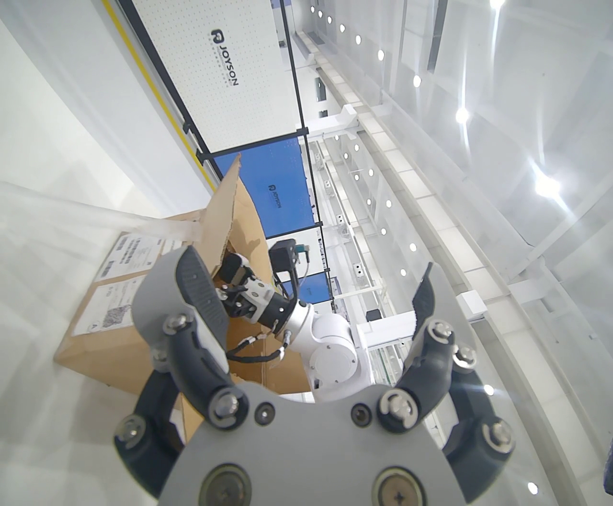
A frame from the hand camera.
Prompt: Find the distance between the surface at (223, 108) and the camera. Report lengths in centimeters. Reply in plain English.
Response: The surface at (223, 108) lies at roughly 203.4 centimeters from the camera.

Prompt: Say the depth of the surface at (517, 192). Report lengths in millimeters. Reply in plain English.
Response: Along the camera's viewing axis, the surface at (517, 192) is 3657 millimeters out.

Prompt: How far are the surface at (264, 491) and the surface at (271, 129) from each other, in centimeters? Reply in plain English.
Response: The estimated distance from the surface at (271, 129) to the surface at (264, 491) is 259.8 centimeters.

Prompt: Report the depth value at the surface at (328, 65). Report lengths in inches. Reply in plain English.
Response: The camera is separated from the surface at (328, 65) by 293.7 inches.

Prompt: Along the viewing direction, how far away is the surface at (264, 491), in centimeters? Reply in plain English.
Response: The distance between the lens and the surface at (264, 491) is 4.6 centimeters.

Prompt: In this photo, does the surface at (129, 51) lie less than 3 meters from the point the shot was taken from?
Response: Yes

